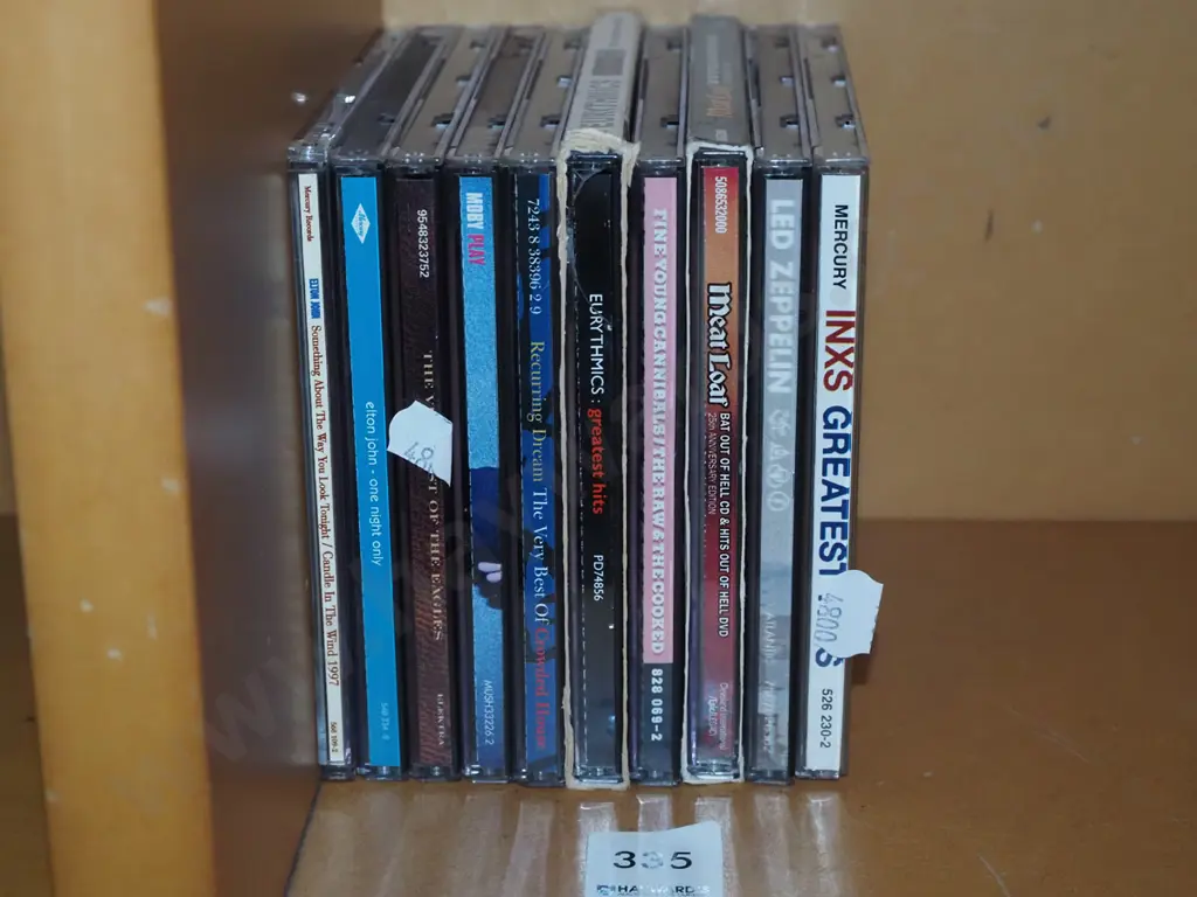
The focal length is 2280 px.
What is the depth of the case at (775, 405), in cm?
49.4
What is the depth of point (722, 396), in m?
0.489
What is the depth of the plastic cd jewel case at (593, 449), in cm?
49.3
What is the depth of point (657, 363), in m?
0.488
